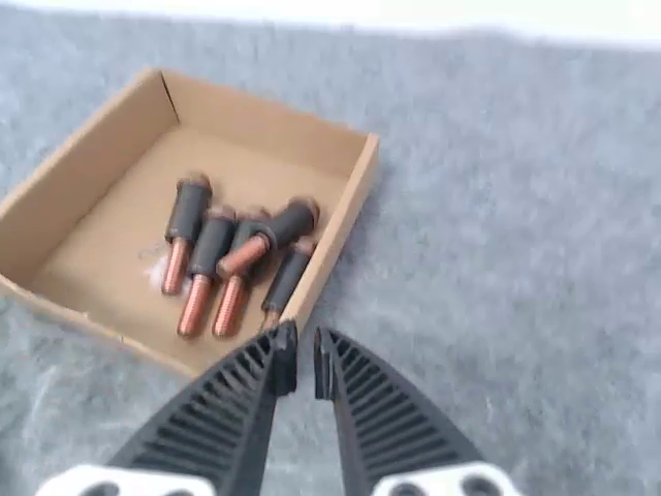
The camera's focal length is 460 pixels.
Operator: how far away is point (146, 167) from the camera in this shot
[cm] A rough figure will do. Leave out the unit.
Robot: 31
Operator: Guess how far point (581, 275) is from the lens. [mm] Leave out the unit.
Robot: 269
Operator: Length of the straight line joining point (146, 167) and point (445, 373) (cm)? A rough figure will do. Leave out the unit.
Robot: 23
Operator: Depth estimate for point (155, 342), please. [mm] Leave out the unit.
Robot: 236
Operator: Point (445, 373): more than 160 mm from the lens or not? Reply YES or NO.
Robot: YES.
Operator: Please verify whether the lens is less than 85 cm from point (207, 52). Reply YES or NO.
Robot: YES.
